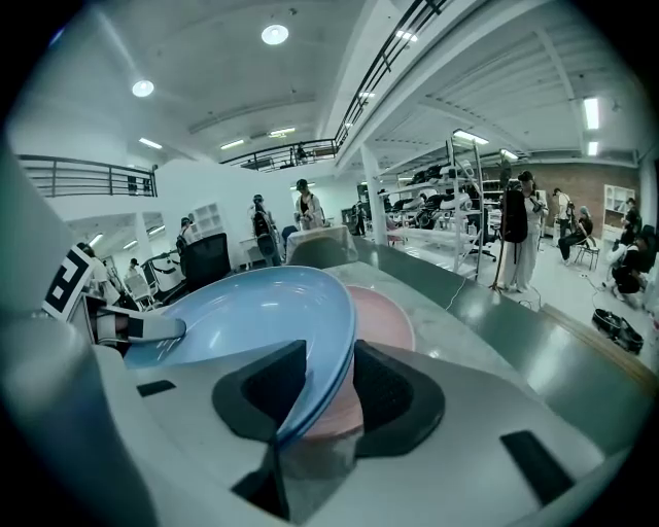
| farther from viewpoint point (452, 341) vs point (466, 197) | point (466, 197) |
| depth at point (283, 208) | 3.72 m |
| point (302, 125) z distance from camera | 5.68 m |
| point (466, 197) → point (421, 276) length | 1.13 m |
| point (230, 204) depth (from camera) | 3.27 m |
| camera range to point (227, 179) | 3.10 m |
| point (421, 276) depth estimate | 1.79 m |
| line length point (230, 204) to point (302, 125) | 5.64 m |
